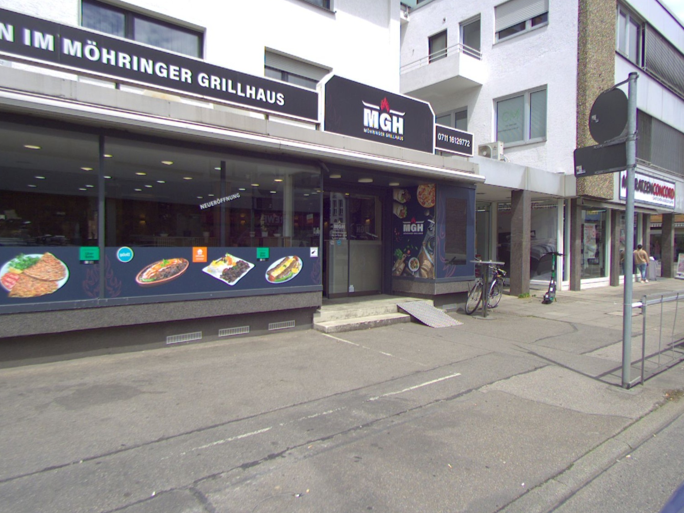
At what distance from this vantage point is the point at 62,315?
514cm

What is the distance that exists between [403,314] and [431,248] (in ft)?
5.54

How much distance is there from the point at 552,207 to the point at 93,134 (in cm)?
1338

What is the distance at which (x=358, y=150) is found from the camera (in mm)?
7754

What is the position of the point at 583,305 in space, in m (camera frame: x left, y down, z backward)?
(-5.76, 1.13, -10.84)

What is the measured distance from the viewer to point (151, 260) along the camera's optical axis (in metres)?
5.75

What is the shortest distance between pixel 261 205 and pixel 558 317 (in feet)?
30.0

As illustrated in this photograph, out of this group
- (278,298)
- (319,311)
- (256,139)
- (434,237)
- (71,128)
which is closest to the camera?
(71,128)

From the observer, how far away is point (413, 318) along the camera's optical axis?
846cm

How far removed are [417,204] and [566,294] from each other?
6130mm

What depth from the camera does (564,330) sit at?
7942 mm

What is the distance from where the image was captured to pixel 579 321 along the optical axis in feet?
28.7

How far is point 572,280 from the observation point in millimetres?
14600

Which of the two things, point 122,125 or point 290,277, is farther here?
point 290,277

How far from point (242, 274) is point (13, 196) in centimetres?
1066

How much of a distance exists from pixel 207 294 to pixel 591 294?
11334 mm

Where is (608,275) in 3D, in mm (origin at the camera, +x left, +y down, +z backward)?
(-9620, 676, -16364)

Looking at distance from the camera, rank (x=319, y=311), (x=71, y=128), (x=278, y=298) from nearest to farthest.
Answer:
(x=71, y=128)
(x=278, y=298)
(x=319, y=311)

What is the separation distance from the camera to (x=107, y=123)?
17.1 feet

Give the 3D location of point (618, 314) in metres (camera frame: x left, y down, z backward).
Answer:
(-5.92, 1.19, -9.72)

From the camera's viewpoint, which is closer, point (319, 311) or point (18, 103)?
point (18, 103)

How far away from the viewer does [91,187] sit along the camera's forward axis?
13.0 metres
